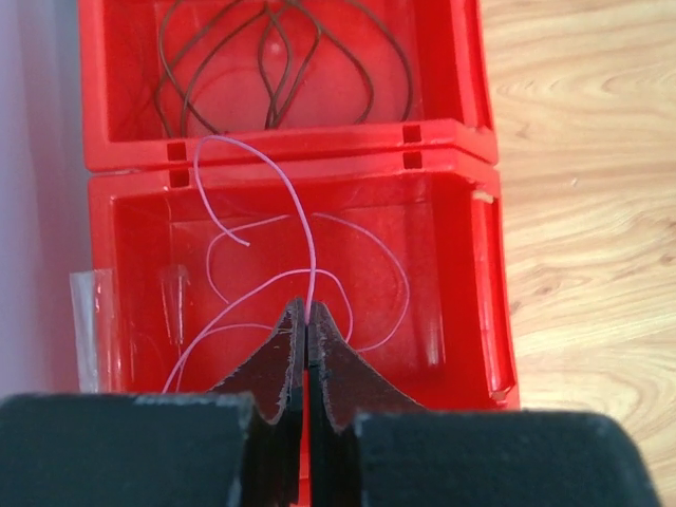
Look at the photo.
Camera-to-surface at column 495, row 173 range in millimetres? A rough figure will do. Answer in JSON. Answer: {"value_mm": 219}
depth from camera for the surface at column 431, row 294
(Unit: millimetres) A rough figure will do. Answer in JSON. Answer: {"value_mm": 254}
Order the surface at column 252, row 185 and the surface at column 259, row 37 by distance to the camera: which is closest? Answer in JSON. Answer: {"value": "surface at column 252, row 185"}
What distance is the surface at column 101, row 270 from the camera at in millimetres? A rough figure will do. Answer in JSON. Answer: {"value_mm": 164}
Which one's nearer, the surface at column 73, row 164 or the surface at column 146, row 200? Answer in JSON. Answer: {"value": "surface at column 146, row 200"}
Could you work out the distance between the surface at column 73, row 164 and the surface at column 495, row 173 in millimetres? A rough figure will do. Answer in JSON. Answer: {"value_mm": 201}
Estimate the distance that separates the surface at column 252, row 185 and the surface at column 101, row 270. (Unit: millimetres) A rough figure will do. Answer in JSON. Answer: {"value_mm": 65}
